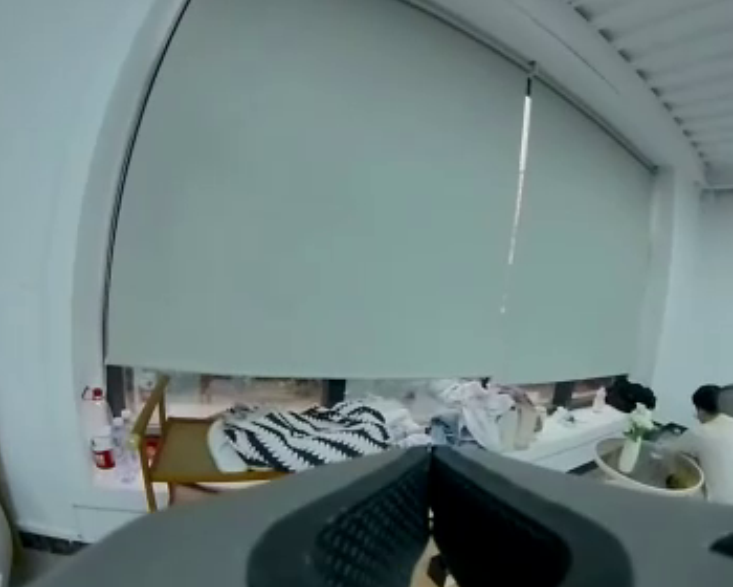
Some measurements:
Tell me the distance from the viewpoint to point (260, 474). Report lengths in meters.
0.73

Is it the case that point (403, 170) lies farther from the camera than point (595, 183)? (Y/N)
N

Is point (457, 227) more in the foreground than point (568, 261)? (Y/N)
Y

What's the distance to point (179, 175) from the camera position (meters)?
1.05

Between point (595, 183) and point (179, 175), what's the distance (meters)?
2.32

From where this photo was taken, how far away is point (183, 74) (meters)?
1.00

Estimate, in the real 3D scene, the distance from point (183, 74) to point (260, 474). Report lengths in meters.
1.34

